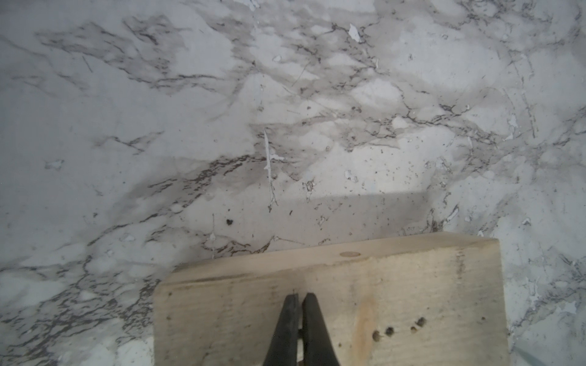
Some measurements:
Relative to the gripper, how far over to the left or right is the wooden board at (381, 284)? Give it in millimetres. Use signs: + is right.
39
